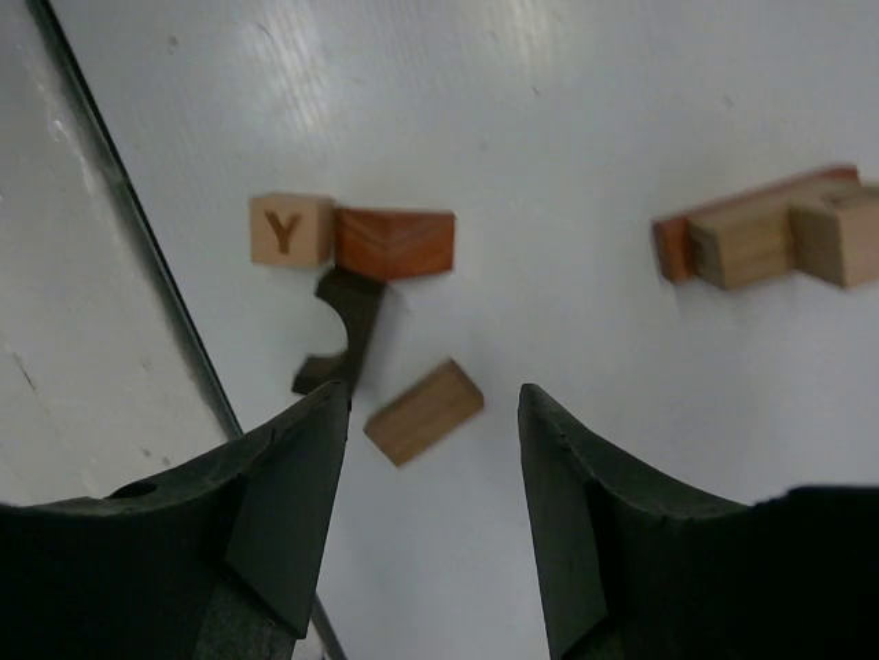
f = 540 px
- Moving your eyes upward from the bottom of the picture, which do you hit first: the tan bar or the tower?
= the tan bar
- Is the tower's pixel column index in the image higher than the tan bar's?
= yes
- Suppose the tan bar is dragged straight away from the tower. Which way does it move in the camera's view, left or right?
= left
